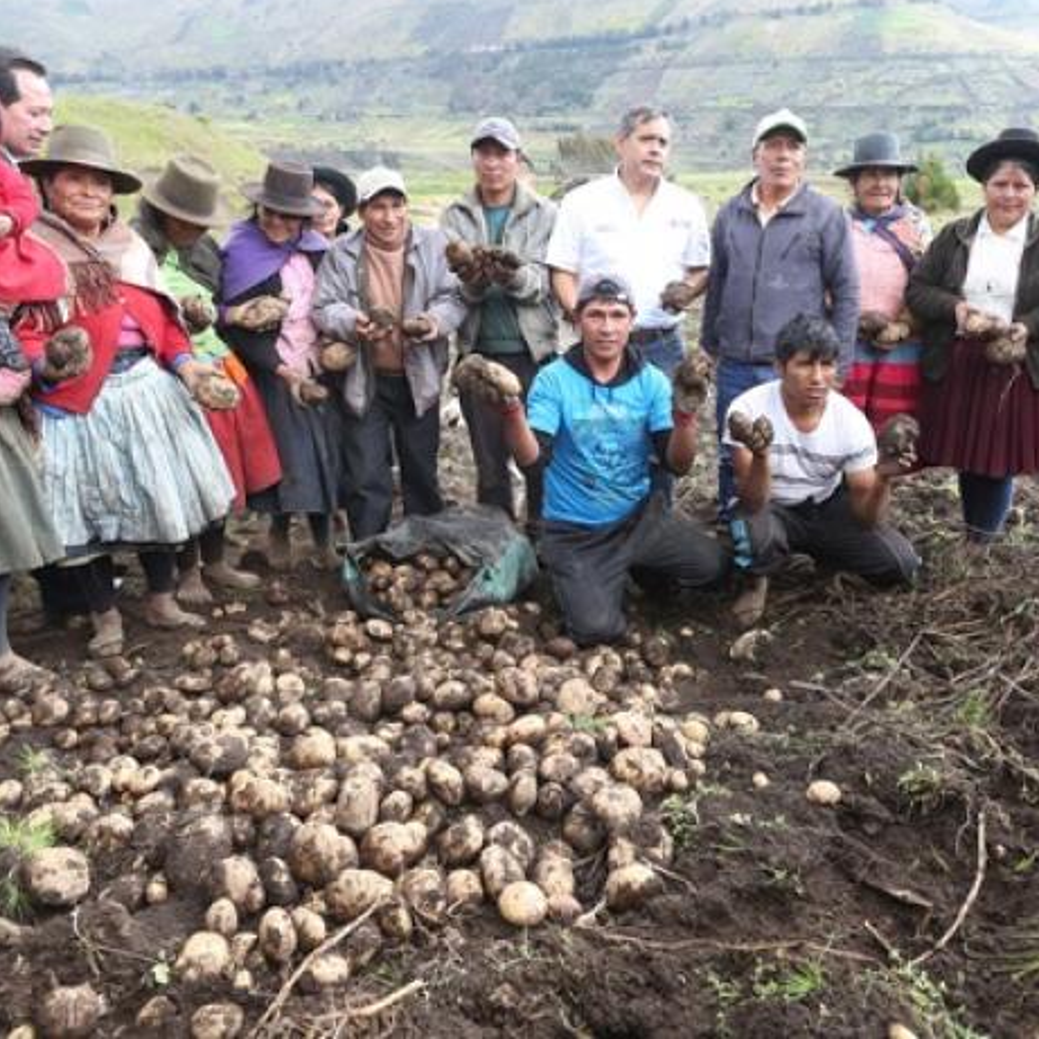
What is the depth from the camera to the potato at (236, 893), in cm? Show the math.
Opposite edges: (236, 854), (225, 933)
Real span across the view ≈ 20.4 cm
Span in pixels = sqrt((236 - 225)^2 + (933 - 854)^2) = 80 px
Focal length ≈ 1000 px
Depth = focal length * real span / span in pixels = 1000 * 20.4 / 80 = 255.0 cm
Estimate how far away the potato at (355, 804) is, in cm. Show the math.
Opposite edges: (369, 762), (351, 835)
Real span across the view ≈ 21.1 cm
Span in pixels = sqrt((369 - 351)^2 + (835 - 762)^2) = 75 px
Depth = focal length * real span / span in pixels = 1000 * 21.1 / 75 = 281.3 cm
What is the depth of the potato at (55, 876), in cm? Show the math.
Opposite edges: (20, 876), (92, 876)
Real span across the view ≈ 18.5 cm
Span in pixels = 92 - 20 = 72 px
Depth = focal length * real span / span in pixels = 1000 * 18.5 / 72 = 256.9 cm
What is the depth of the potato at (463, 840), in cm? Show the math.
Opposite edges: (462, 814), (462, 865)
Real span across the view ≈ 14.0 cm
Span in pixels = 865 - 814 = 51 px
Depth = focal length * real span / span in pixels = 1000 * 14.0 / 51 = 274.5 cm
